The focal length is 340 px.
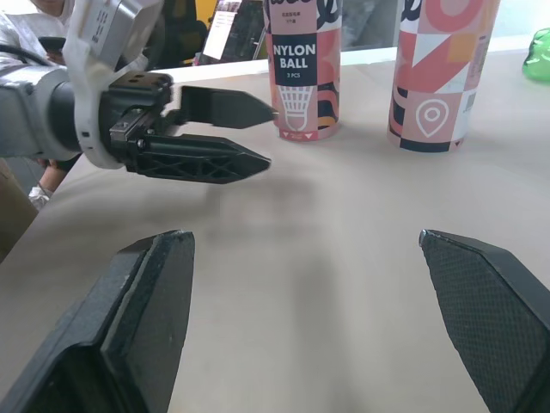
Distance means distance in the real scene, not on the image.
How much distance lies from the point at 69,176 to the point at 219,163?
0.185m

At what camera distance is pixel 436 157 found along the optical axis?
0.921ft

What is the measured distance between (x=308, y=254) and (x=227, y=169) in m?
0.070

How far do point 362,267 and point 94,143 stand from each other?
0.578 feet

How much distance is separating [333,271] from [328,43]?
196 mm

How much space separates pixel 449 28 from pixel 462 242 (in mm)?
213

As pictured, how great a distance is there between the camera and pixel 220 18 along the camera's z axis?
86.2cm

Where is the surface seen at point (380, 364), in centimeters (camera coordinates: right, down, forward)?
(4.4, 6.6, 14.1)

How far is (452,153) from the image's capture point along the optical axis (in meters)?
0.283

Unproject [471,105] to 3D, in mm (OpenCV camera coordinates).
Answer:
(160, -83, 271)

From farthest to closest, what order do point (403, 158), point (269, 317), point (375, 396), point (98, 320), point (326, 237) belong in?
point (403, 158), point (326, 237), point (269, 317), point (375, 396), point (98, 320)

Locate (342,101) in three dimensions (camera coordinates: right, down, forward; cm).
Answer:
(8.1, -12.8, 40.2)

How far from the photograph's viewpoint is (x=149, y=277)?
6.8cm

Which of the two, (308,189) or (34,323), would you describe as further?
(308,189)

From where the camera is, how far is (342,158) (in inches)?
11.42

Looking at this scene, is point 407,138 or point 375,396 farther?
point 407,138

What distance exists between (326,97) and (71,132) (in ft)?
0.671

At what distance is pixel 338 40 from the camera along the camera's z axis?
0.944ft

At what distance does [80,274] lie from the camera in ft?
0.657

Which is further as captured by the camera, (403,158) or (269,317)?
(403,158)

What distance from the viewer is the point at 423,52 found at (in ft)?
0.811

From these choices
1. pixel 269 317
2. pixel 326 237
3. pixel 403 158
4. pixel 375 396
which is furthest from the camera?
pixel 403 158

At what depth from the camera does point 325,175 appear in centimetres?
26.8
